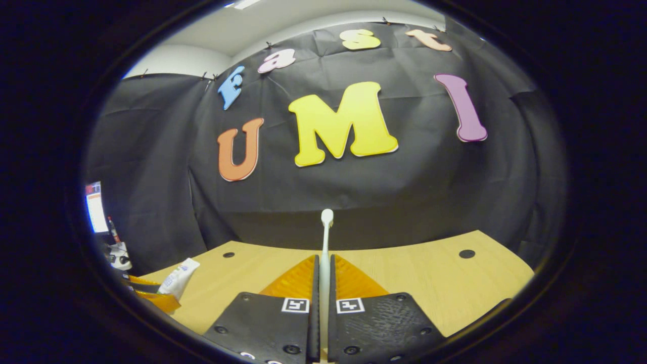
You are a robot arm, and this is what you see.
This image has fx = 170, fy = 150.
Measured from the camera, the closer of the surface at (295,206) and the surface at (451,196) is the surface at (451,196).
Measured from the camera, the closer of the surface at (251,199) and the surface at (393,265) is the surface at (393,265).
The camera sees the surface at (406,137) at a depth of 429 mm.
The camera is separated from the surface at (354,68) by 469 mm.
The estimated depth of the surface at (328,166) from the camera is 523 mm.
distance from the surface at (393,265) to the surface at (451,196) is roughly 299 mm
The vector from the surface at (354,68) to the surface at (406,137) has a length of 390 mm.
